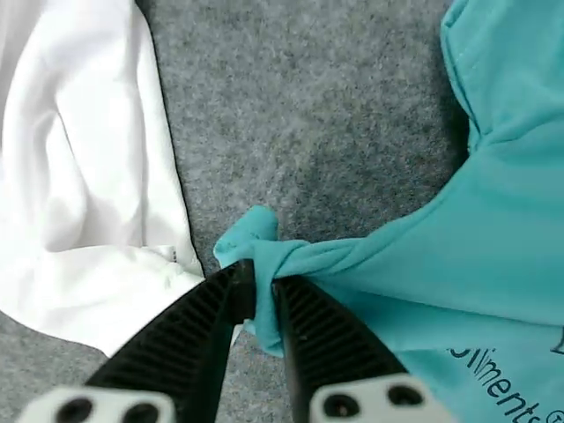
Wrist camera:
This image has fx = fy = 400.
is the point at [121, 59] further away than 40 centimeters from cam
No

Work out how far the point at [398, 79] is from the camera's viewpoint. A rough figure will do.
About 17 centimeters

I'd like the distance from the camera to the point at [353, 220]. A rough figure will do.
About 19 centimeters

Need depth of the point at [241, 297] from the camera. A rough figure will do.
About 12 centimeters

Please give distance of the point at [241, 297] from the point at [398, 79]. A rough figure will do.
About 11 centimeters

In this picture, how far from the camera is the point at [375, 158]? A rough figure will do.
About 18 centimeters

